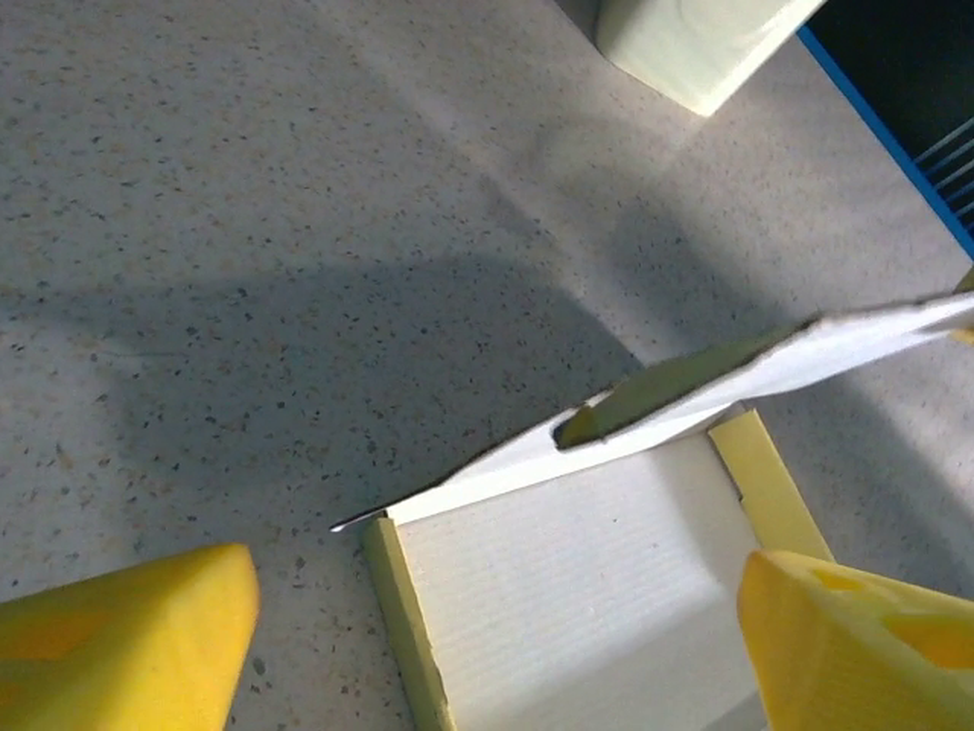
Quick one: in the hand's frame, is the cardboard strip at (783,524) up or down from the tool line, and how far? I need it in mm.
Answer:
down 130
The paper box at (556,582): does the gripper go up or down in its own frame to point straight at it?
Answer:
down
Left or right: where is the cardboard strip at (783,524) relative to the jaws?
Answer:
right
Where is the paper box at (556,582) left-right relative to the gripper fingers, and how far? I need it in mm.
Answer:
right 25
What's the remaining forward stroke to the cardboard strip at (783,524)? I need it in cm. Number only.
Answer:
15.8
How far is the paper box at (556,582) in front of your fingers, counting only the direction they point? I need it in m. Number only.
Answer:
0.110
